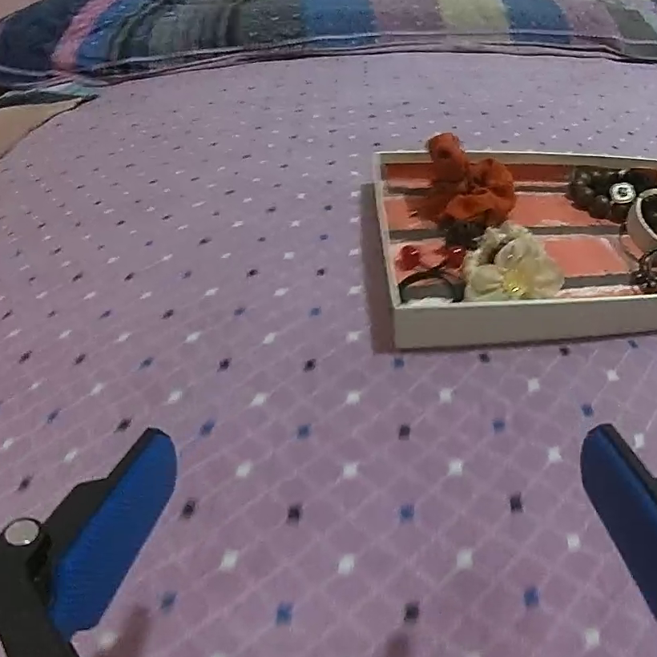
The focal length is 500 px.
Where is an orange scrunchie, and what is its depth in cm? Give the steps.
Position in the image: (469, 190)
Edge pixels: (432, 177), (514, 189)
Apparent span = sqrt((514 - 432)**2 + (189 - 177)**2) = 83 px
Real span ~ 7.3 cm
Depth = focal length * real span / apparent span = 500 * 7.3 / 83 = 44.0 cm
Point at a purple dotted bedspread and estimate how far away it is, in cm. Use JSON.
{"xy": [380, 587], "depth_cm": 18.5}
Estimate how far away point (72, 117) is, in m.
0.804
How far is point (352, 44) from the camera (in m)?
1.033
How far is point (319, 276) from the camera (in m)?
0.372
